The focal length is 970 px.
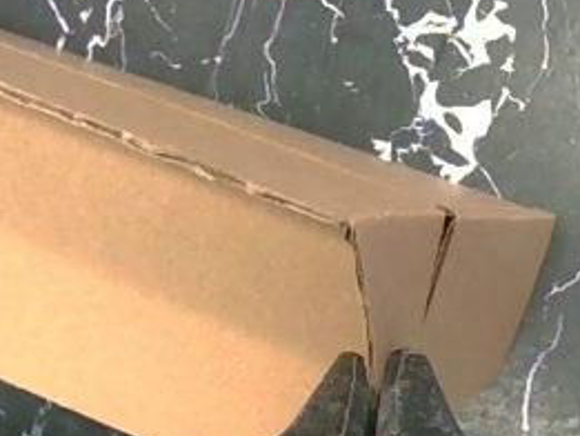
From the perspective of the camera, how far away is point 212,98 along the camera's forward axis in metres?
0.387

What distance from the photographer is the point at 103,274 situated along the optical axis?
18.4cm

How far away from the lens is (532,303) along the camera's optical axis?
0.340 m

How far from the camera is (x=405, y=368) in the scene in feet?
0.433

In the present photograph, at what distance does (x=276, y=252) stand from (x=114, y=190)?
0.034 meters

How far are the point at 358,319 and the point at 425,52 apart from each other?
0.692 ft

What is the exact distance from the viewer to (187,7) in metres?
0.391

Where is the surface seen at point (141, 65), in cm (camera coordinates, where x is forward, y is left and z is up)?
(39.8, 5.7, 6.0)

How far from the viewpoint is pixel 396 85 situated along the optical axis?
36.0cm

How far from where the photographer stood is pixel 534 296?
340mm

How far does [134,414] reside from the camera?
7.34 inches

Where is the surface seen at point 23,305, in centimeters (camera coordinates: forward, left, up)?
(19.3, 5.0, -1.7)

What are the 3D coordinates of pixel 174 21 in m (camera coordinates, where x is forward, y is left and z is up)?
(0.393, 0.044, 0.077)

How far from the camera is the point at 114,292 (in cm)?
18.4
